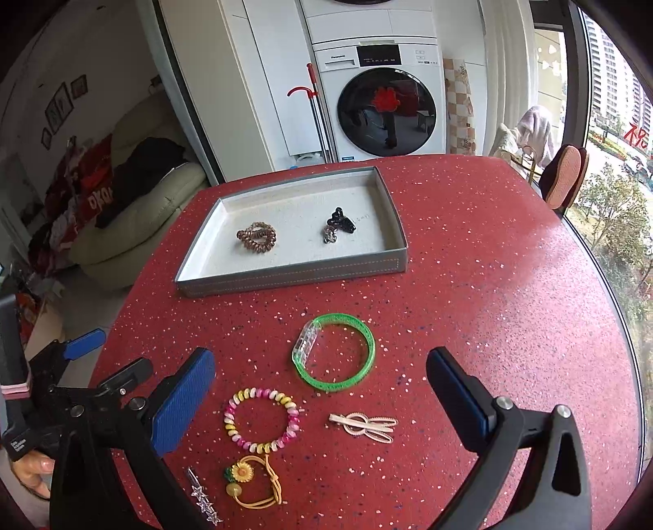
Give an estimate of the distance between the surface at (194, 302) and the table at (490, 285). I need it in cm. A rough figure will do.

37

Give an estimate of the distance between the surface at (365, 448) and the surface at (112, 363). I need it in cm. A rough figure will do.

37

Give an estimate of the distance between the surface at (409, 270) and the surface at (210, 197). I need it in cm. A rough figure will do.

48

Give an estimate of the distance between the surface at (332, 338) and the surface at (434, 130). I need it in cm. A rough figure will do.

127

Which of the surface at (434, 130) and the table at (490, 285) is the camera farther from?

surface at (434, 130)

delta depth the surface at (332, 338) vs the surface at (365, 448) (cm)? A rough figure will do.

7

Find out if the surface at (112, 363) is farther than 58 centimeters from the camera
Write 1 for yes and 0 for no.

0

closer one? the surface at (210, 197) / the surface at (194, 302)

surface at (194, 302)

